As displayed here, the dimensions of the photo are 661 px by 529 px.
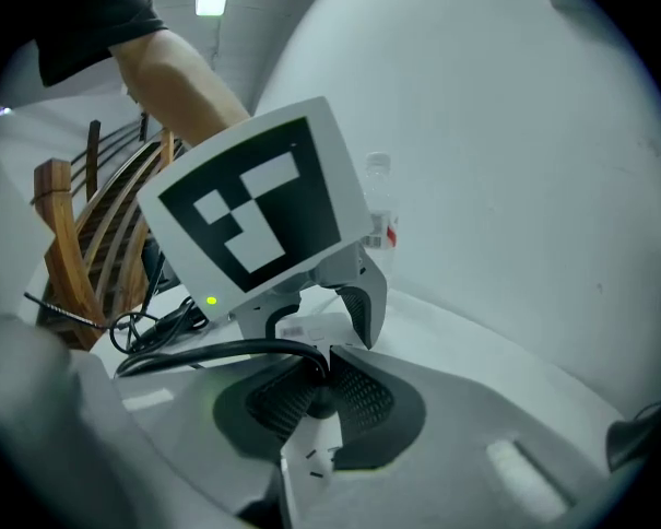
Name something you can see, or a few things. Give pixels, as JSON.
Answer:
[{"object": "black plug", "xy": [320, 407]}]

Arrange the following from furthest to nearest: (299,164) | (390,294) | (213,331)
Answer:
(390,294) > (213,331) > (299,164)

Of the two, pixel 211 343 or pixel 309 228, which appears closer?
pixel 309 228

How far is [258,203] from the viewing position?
0.060 m

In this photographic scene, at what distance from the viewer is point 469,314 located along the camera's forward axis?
0.220 m

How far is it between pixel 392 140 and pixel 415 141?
0.182ft

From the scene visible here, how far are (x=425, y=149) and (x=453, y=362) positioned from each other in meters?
0.327

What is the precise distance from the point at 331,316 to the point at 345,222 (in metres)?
0.139

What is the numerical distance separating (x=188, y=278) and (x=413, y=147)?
1.190 feet

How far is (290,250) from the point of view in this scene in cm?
8.0

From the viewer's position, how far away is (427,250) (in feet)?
0.900

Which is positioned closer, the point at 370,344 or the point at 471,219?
the point at 370,344

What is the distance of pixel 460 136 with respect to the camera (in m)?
0.176

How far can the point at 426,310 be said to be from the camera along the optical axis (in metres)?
0.253

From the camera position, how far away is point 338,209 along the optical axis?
0.252 feet

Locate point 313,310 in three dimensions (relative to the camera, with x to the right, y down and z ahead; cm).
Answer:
(-2.7, 7.2, 25.1)

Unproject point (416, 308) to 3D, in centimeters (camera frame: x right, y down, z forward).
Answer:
(14.8, 7.6, 26.1)

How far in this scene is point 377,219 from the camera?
189 millimetres
